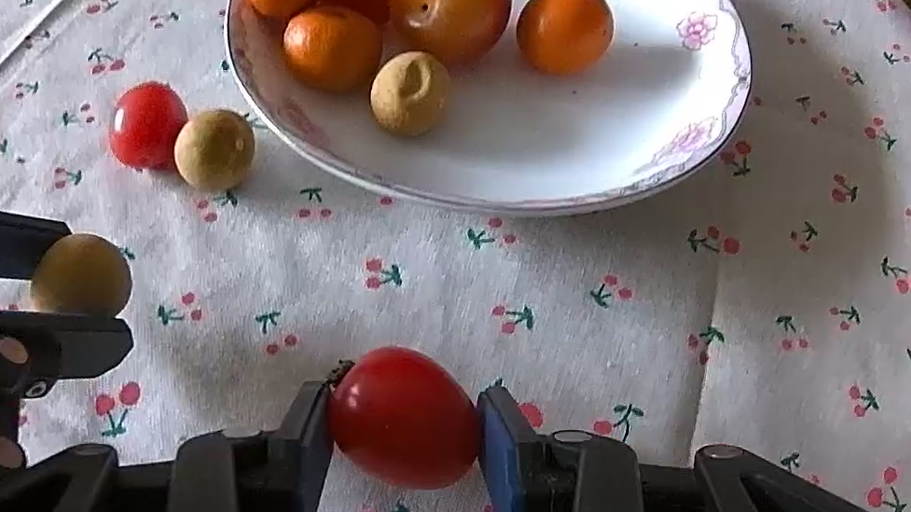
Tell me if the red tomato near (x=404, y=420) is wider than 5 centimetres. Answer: No.
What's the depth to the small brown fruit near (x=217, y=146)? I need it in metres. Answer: 0.202 metres.
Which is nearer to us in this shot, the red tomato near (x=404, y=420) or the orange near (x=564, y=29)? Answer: The red tomato.
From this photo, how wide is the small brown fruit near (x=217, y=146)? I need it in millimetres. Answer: 24 millimetres.
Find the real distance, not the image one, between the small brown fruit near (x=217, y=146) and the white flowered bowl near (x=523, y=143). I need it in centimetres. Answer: 9.6 centimetres.
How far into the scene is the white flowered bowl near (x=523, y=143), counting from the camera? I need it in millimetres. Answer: 221 millimetres.
